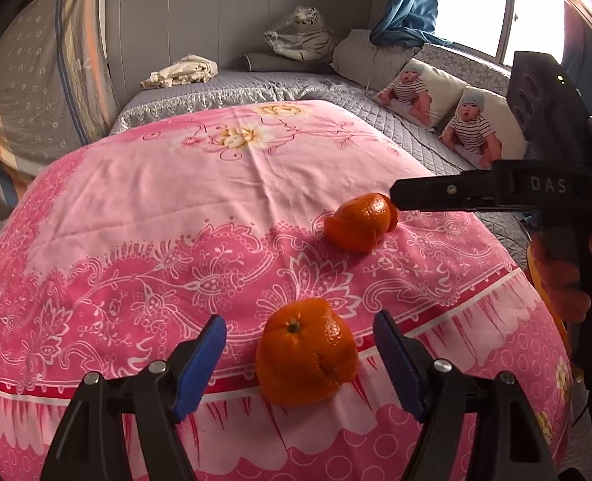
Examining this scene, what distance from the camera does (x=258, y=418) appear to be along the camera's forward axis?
107 mm

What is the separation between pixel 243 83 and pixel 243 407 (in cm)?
144.0

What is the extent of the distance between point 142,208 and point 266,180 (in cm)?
13.3

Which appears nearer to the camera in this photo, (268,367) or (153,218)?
(268,367)

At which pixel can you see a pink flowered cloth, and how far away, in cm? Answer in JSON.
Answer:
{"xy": [138, 206], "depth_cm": 22.0}

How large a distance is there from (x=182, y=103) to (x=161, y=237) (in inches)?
42.71

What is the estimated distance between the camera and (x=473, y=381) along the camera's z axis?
61 mm

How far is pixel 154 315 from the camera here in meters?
0.146

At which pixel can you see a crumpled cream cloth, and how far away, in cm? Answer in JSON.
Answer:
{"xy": [183, 71], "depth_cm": 116.7}

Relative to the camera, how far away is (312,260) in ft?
0.618

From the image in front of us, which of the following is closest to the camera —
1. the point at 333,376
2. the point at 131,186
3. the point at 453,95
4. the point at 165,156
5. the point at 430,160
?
the point at 333,376

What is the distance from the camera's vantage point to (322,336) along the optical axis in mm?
112

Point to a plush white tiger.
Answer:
(303,33)

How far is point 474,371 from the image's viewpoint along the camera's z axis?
0.120 m

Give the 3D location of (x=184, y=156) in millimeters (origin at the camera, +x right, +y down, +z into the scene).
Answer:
(-145, -111, 287)

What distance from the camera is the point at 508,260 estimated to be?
19.7 cm

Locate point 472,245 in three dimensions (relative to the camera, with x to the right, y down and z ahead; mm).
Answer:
(181, 3, 206)

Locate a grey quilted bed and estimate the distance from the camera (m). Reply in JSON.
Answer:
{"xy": [340, 89], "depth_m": 1.165}

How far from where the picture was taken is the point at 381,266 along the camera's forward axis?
187 mm

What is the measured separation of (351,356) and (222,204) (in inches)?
6.78

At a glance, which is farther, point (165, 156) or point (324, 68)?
point (324, 68)
